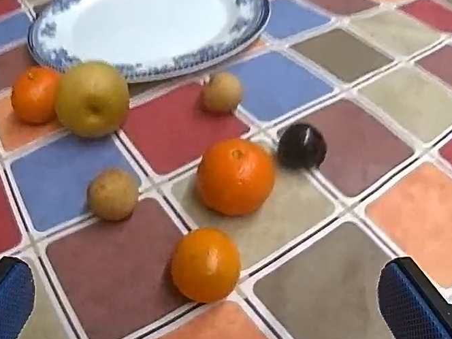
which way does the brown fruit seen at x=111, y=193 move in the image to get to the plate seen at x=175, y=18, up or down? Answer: up
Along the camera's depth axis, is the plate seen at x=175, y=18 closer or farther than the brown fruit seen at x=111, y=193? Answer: farther
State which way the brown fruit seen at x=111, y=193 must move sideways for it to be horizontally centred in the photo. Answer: right
